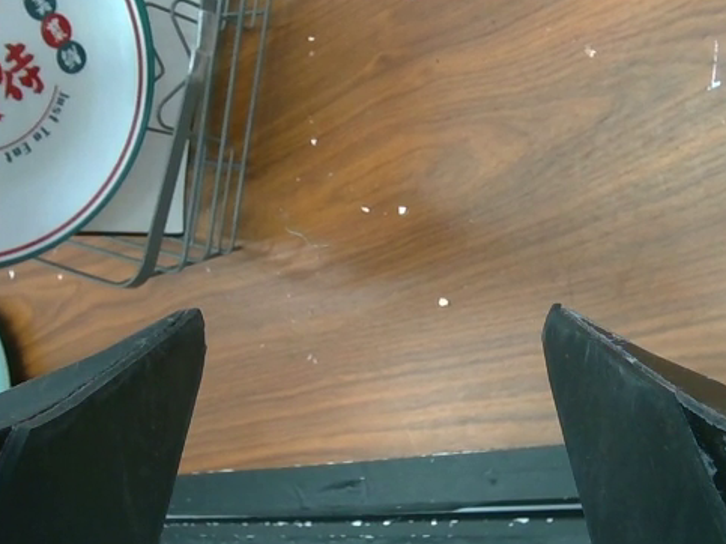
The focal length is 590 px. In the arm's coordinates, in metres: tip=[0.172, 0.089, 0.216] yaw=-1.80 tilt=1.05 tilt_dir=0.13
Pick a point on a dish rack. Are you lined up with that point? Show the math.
Dish rack: pixel (230, 12)
Where the gripper would land if it went straight down: (574, 306)
Gap right in the image ~ -0.241 m
Gap up in the image ~ 0.219 m
Image right, in the arm's axes = (cos(yaw), sin(yaw)) = (cos(-1.80), sin(-1.80)) = (-0.227, -0.974)
Image up, in the arm's axes = (-sin(yaw), cos(yaw)) = (0.974, -0.227)
Move = gap right * image right + gap up * image up = -0.241 * (-0.227, -0.974) + 0.219 * (0.974, -0.227) = (0.268, 0.185) m
New position = tip + move = (0.172, 0.089) + (0.268, 0.185) = (0.440, 0.274) m
Length of the move = sqrt(0.268**2 + 0.185**2) = 0.326 m
Lined up (within 0.02 m)? 0.326 >= 0.02, so no
